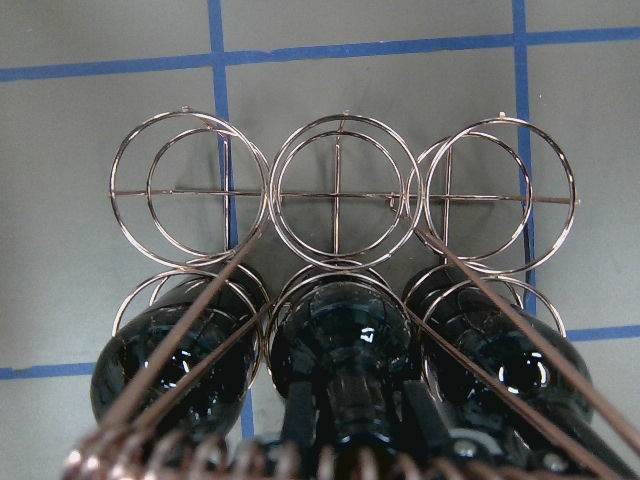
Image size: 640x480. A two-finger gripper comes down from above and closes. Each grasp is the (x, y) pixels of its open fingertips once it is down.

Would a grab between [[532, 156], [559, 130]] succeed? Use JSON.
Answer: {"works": true}

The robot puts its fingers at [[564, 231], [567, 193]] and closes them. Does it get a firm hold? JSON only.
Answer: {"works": false, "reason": "too_narrow"}

